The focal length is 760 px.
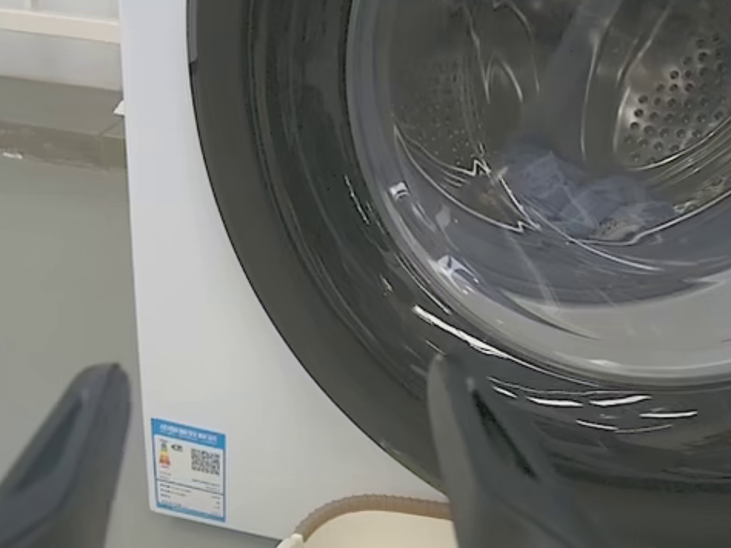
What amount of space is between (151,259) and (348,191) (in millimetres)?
149

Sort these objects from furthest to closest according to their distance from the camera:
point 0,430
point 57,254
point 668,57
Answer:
point 57,254
point 0,430
point 668,57

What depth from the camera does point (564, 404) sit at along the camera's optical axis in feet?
1.450

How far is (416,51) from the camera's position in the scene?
43.1 cm

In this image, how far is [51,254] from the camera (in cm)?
100.6

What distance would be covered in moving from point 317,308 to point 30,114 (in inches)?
37.46

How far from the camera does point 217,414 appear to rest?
1.856 ft

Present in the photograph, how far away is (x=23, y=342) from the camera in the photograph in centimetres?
84.2

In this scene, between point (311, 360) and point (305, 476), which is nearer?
point (311, 360)

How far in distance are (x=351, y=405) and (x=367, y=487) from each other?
6.03 inches

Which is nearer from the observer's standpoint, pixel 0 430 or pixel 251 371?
pixel 251 371

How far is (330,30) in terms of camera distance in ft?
1.353

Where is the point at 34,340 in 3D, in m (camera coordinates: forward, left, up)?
(0.844, 0.389, -0.080)

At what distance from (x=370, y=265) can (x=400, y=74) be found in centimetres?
11.5

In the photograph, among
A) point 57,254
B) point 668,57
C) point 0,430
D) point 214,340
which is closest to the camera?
point 668,57

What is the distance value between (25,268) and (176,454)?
0.509 m

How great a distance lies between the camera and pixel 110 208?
1.141 meters

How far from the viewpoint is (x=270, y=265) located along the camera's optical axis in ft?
1.497

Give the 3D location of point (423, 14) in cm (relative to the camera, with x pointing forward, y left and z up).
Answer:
(42.0, -3.2, 14.6)

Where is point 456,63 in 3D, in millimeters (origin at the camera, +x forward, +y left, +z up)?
(434, -51, 121)

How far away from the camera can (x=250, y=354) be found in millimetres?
530

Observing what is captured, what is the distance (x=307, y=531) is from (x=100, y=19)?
3.055 feet
